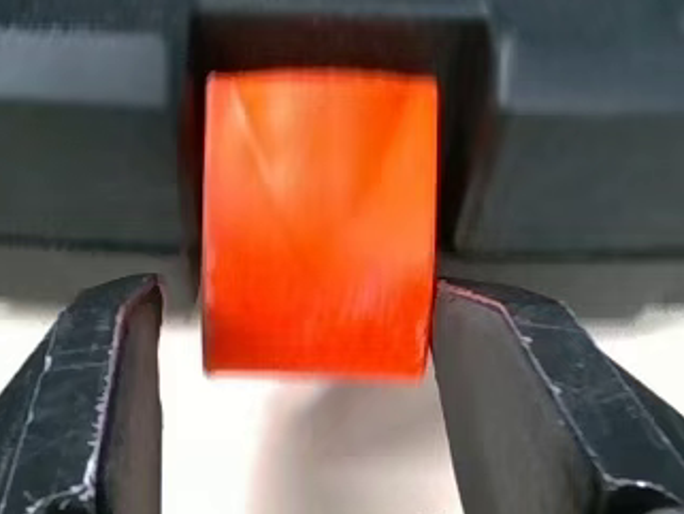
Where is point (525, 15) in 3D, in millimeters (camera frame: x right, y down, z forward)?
(22, -29, 105)

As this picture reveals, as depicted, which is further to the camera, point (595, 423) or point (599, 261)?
point (599, 261)

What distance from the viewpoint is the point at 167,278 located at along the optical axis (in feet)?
0.41

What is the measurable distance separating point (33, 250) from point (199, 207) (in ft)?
0.09

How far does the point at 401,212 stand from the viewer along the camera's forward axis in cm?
10.5

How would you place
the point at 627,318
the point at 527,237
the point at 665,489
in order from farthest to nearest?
the point at 627,318
the point at 527,237
the point at 665,489

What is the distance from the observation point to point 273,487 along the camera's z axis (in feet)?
0.43

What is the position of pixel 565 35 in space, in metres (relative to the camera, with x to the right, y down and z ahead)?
(0.026, -0.026, 0.104)

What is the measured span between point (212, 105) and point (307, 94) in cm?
1.2

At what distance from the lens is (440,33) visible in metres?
0.10

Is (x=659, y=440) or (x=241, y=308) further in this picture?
(x=241, y=308)

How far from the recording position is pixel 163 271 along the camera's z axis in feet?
0.41

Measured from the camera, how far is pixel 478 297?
104 mm

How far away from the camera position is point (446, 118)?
0.11 m

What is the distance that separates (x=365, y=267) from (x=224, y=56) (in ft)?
0.10

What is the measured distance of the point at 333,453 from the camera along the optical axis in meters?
0.14

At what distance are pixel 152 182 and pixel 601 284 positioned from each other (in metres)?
0.07

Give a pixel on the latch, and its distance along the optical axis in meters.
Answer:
(320, 212), 0.104 meters
